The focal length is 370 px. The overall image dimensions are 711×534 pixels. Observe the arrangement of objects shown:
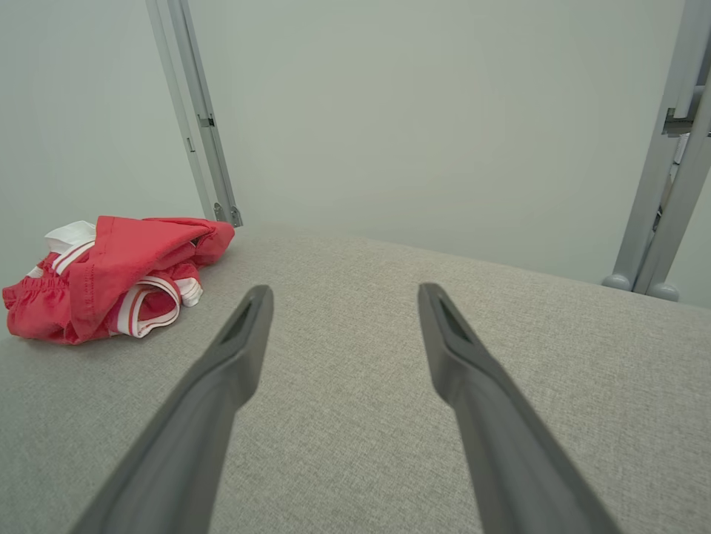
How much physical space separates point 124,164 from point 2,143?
0.723 feet

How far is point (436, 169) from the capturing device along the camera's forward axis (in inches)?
28.44

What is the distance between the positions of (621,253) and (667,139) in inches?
7.19

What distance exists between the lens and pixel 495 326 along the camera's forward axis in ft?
1.07

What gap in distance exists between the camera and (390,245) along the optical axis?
1.655 ft

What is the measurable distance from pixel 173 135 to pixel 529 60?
0.77 meters

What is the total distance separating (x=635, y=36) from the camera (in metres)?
0.49

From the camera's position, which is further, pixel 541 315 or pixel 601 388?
pixel 541 315

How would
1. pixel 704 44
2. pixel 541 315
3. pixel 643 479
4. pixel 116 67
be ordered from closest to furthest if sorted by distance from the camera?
1. pixel 643 479
2. pixel 541 315
3. pixel 704 44
4. pixel 116 67

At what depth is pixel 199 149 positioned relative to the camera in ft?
3.15

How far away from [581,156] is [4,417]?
2.564 feet

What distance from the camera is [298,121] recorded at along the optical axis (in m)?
0.85

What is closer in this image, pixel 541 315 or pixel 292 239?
pixel 541 315

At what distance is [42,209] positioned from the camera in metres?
0.66

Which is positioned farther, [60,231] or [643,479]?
[60,231]

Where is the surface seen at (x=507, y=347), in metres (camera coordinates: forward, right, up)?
(0.301, 0.122, -0.065)

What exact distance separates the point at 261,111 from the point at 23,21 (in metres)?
0.48

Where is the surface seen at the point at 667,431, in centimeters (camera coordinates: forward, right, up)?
(22.9, 19.1, -10.1)

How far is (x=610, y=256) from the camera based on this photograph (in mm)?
626

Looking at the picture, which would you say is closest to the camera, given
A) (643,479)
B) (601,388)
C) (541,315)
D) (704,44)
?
(643,479)

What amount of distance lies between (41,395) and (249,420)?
208 mm

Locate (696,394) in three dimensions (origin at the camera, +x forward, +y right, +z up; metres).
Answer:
(0.253, 0.231, -0.086)

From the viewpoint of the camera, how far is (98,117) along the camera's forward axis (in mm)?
711
